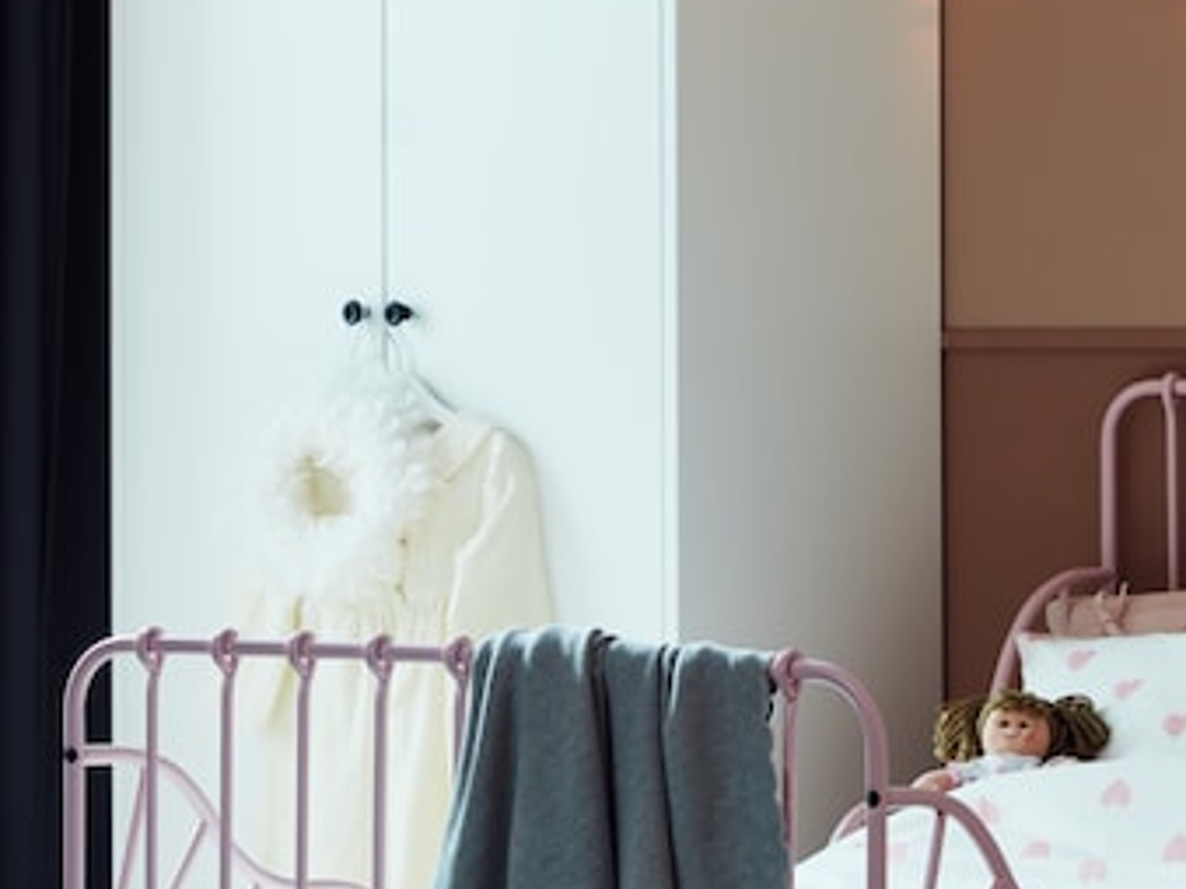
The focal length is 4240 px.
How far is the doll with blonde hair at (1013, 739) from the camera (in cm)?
503.1
